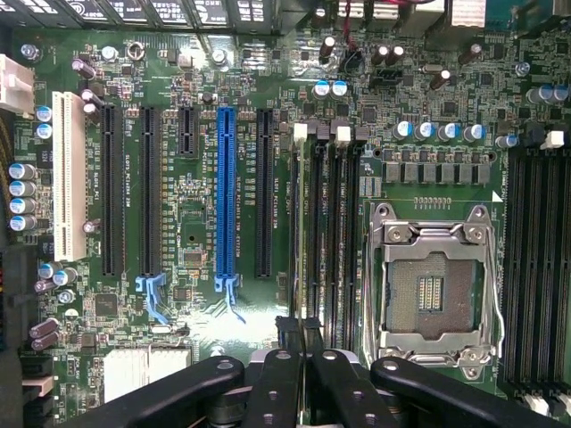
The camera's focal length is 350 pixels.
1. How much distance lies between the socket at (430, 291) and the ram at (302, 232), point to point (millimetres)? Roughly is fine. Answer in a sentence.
In the real scene, the socket at (430, 291) and the ram at (302, 232) are separated by 81 mm, point to point.
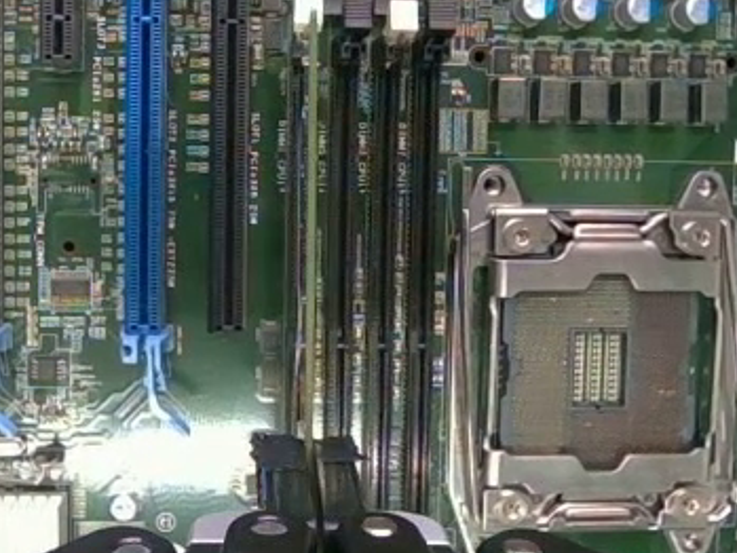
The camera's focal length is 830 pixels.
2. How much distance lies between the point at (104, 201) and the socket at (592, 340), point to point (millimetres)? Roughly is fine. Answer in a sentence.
In the real scene, the point at (104, 201) and the socket at (592, 340) are separated by 130 mm, point to point.
